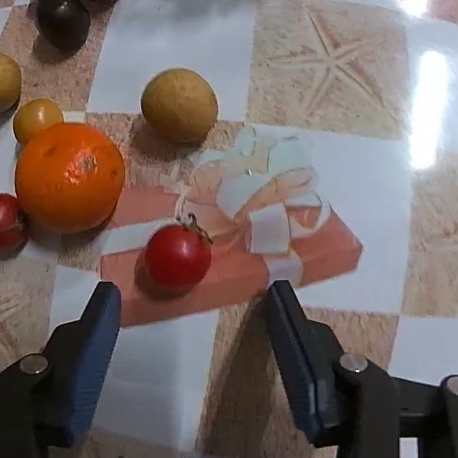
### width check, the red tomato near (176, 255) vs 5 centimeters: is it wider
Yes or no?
No.

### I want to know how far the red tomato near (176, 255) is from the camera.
Roughly 12 centimeters.

